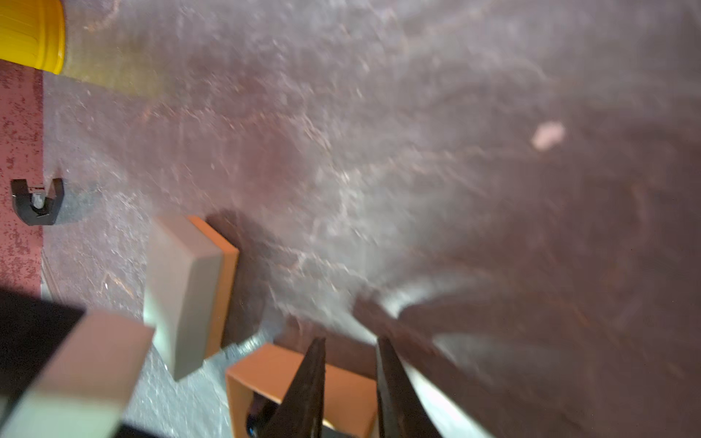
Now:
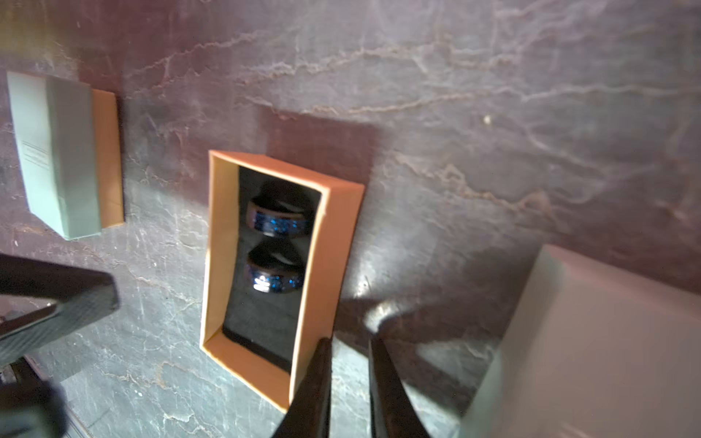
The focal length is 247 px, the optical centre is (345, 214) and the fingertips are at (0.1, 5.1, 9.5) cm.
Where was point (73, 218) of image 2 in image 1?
[182, 362]
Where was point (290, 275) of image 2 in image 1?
out of view
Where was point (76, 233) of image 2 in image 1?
[179, 375]
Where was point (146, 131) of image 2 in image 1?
[263, 295]
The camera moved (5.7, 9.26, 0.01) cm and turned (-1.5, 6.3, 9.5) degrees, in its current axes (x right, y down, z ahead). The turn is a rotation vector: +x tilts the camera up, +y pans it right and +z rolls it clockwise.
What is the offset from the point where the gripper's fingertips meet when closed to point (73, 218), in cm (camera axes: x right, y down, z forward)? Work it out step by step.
In image 1: (182, 362)
Lens distortion: small
Corrected for the turn = (182, 362) rotated by (1.5, -6.3, -9.5) degrees = (172, 393)
Disparity in y = 393 - 218 = 175 px
Pixels from centre = 393 - 214 = 179 px
Depth = (focal length · move down - pixels from centre · move ahead) / disparity = (247 · 9.26 - 179 · 0.01) / 175 = (2287.22 - 1.79) / 175 = 2285.43 / 175 = 13.1 cm
Right of the camera = (x - centre x) · depth / focal length = (73 - 345) · 13.1 / 247 = -14.4 cm
Down from the camera = (y - centre y) · depth / focal length = (218 - 214) · 13.1 / 247 = 0.2 cm
From the fingertips = (right, down, depth) - fingertips = (-14.4, 0.2, 13.1) - (0.1, 5.1, 9.5) = (-14.5, -4.9, 3.6) cm
Would closing now pinch that exact spot? no
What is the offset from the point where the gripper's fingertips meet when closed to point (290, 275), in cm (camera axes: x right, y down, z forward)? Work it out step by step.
In image 1: out of view, so can't triangulate
Depth by eye ≈ 8.9 cm
Right of the camera = (x - centre x) · depth / focal length = (290 - 345) · 8.9 / 247 = -2.0 cm
Down from the camera = (y - centre y) · depth / focal length = (275 - 214) · 8.9 / 247 = 2.2 cm
From the fingertips = (right, down, depth) - fingertips = (-2.0, 2.2, 8.9) - (0.1, 5.1, 9.5) = (-2.1, -2.9, -0.6) cm
Would closing now pinch that exact spot? no
